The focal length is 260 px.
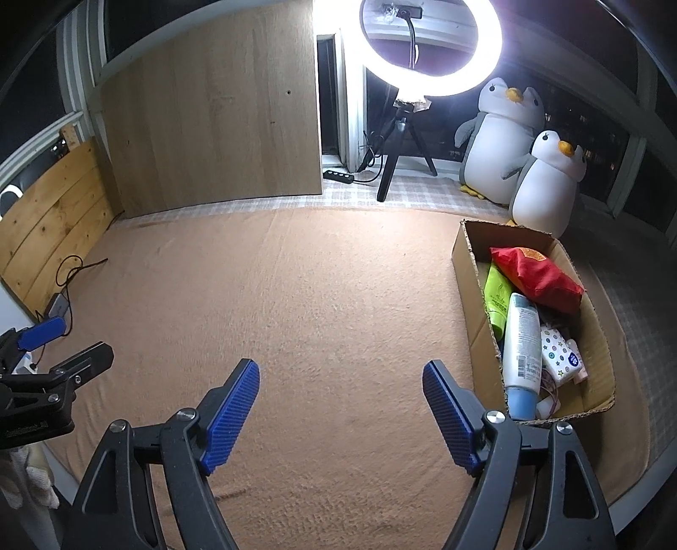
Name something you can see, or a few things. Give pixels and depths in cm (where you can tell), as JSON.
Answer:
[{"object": "white bottle", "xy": [523, 351], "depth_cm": 20.1}, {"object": "tripod", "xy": [398, 140], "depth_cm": 40.8}, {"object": "upright wooden board", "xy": [212, 119], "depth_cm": 38.0}, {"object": "cardboard box", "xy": [470, 288], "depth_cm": 26.8}, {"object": "patterned pack", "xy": [561, 356]}, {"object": "red bag", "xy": [535, 277], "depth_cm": 23.1}]

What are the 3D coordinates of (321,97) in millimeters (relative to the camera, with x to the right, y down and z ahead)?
(-40, -419, 444)

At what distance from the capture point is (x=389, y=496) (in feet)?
0.576

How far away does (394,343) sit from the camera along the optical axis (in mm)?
276

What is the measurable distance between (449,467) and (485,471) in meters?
0.190

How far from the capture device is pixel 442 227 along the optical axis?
39.9 cm

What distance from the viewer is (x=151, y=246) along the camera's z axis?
42.3 centimetres

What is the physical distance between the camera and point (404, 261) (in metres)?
0.354

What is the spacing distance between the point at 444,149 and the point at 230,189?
1.634ft

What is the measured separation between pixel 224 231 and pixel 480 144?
52.0cm

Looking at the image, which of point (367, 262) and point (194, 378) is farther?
point (367, 262)

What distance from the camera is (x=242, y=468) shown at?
19.4 cm

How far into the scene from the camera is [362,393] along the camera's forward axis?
0.795ft

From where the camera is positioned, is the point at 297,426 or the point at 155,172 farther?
the point at 155,172

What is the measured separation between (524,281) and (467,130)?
15.18 inches

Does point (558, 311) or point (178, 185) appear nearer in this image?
point (558, 311)

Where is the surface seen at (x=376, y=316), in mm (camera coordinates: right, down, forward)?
(42, 27, 299)

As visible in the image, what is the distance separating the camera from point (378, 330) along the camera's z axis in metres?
0.287
